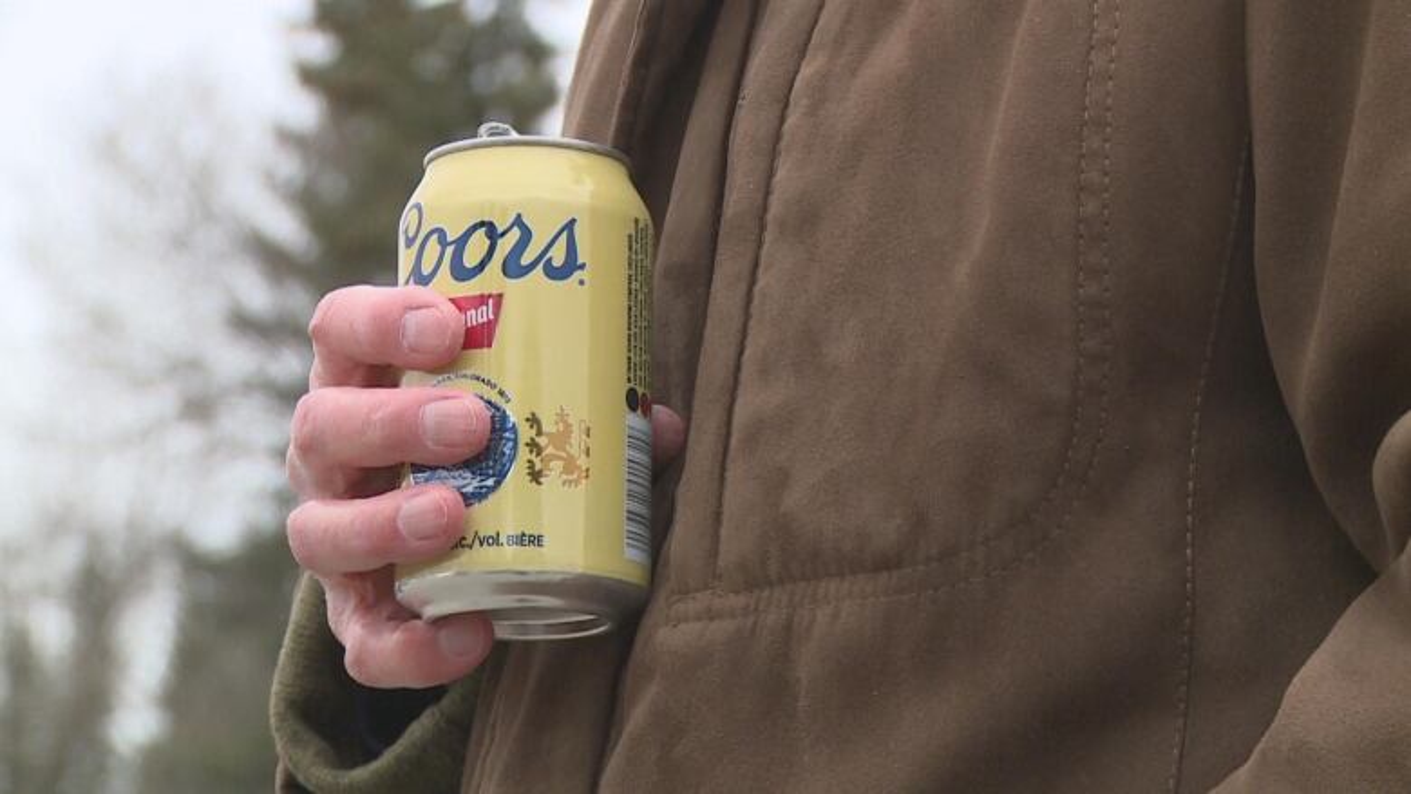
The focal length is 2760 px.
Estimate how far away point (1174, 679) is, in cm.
62.8
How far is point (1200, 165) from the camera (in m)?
0.64
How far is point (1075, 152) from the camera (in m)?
0.65
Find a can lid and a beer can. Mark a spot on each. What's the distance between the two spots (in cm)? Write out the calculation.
Can lid: pixel (518, 140), depth ≈ 70.9 cm
Beer can: pixel (538, 380), depth ≈ 67.8 cm
Gap in the image plane ≈ 6.2 cm
Depth gap = 70.9 - 67.8 = 3.1 cm
Total distance = √(gap in the image plane² + depth gap²) = √(6.2² + 3.1²) = 6.9 cm
